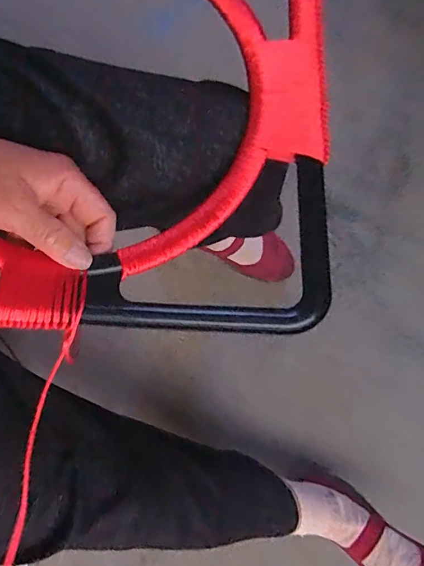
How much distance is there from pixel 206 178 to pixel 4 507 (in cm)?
30.5

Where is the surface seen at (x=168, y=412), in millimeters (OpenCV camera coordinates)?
(-90, 226, 816)

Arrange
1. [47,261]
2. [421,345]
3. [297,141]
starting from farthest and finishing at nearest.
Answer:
[421,345] → [297,141] → [47,261]

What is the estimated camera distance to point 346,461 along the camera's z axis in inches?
33.34

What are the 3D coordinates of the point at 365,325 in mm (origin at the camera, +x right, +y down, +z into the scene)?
(255, 67, 903)

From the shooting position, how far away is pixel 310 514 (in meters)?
0.700

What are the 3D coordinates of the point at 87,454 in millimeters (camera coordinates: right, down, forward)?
(-118, 154, 401)

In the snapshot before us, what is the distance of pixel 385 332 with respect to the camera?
909 millimetres

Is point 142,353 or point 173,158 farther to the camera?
point 142,353

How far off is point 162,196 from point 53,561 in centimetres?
69.9

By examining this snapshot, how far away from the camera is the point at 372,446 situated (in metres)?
0.860

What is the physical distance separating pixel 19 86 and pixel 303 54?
19.6 cm

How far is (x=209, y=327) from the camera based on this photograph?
0.281 metres

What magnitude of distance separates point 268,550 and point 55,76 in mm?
794

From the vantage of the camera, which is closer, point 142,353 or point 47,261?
point 47,261

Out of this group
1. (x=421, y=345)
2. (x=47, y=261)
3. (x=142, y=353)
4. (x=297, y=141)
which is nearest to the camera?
(x=47, y=261)

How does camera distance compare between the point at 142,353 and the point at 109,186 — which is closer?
the point at 109,186

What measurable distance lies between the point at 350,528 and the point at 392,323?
36.5cm

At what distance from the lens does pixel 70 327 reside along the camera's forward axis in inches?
10.52

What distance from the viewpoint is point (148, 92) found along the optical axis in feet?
0.965

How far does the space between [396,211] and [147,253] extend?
0.788 m

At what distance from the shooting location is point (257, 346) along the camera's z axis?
2.784 feet

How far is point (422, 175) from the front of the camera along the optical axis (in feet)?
3.274
